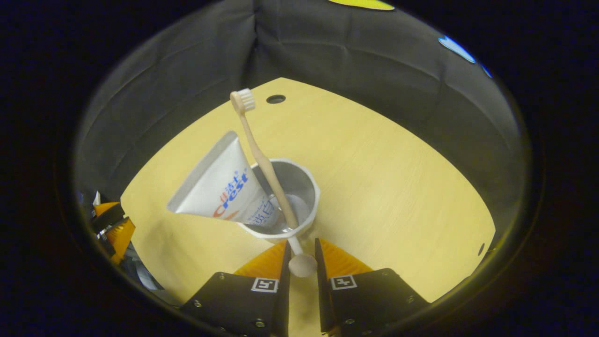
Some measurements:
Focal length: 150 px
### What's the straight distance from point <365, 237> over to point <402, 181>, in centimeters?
18.5cm

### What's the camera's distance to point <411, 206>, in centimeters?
27.5cm

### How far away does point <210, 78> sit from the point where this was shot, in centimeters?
61.7cm

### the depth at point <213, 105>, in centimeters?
80.7cm

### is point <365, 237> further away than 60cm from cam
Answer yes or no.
No

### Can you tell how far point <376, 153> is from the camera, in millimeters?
360mm

